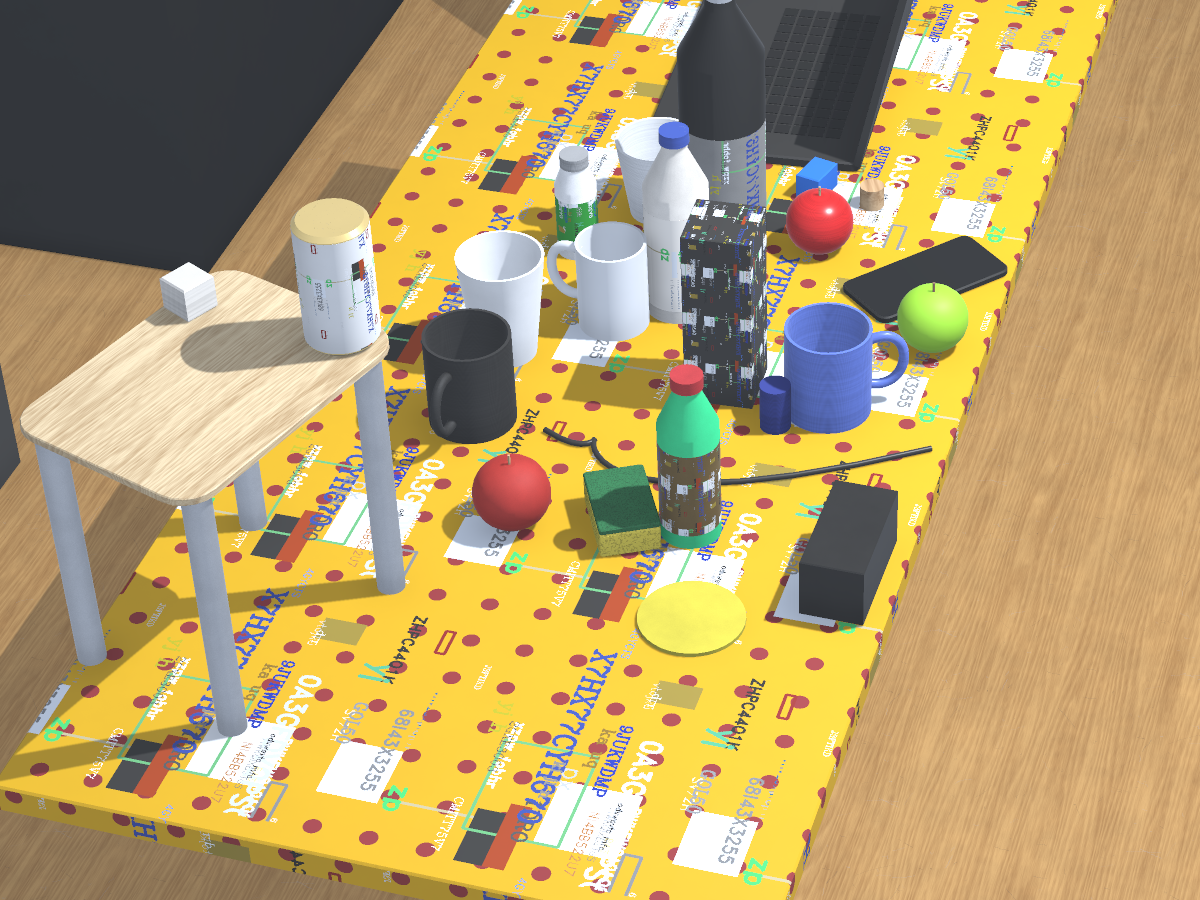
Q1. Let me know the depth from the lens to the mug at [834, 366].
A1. 2.84 m or so.

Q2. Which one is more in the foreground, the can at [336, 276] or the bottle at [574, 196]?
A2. That's the can.

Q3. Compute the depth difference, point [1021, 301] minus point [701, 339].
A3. By about 1.39 m.

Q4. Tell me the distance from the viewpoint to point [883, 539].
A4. That's 2.69 m.

